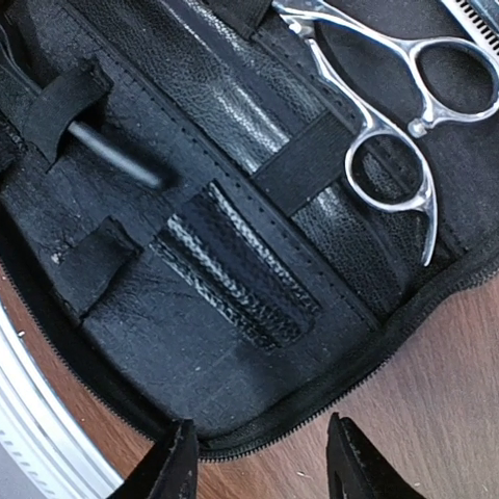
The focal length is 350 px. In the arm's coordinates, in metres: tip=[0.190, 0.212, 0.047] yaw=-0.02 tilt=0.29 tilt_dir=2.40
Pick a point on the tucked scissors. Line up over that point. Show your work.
Tucked scissors: pixel (299, 15)
Spot straight below the gripper: (282, 372)
Offset right in the picture: about 0.010 m
Offset up in the picture: about 0.119 m
Picture right, in the arm's axes = (cos(yaw), sin(yaw)) = (cos(-0.02), sin(-0.02)) = (1.000, -0.020)
Picture up, in the arm's axes = (-sin(yaw), cos(yaw)) = (0.020, 1.000)
Move = offset right * picture right + offset up * picture up = 0.010 * (1.000, -0.020) + 0.119 * (0.020, 1.000) = (0.012, 0.119) m
Target = tip + move = (0.190, 0.212) + (0.012, 0.119) = (0.202, 0.331) m
Length of the move = sqrt(0.012^2 + 0.119^2) = 0.120 m
Already lined up (within 0.02 m)? 0.120 >= 0.02, so no
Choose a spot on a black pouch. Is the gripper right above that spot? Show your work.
Black pouch: pixel (228, 300)
Spot straight below the gripper: (282, 372)
Offset right in the picture: about -0.017 m
Offset up in the picture: about 0.030 m
Picture right, in the arm's axes = (cos(yaw), sin(yaw)) = (cos(-0.02), sin(-0.02)) = (1.000, -0.020)
Picture up, in the arm's axes = (-sin(yaw), cos(yaw)) = (0.020, 1.000)
Move = offset right * picture right + offset up * picture up = -0.017 * (1.000, -0.020) + 0.030 * (0.020, 1.000) = (-0.016, 0.030) m
Target = tip + move = (0.190, 0.212) + (-0.016, 0.030) = (0.174, 0.242) m
Length of the move = sqrt((-0.016)^2 + 0.030^2) = 0.034 m
Lined up (within 0.02 m)? 0.034 >= 0.02, so no
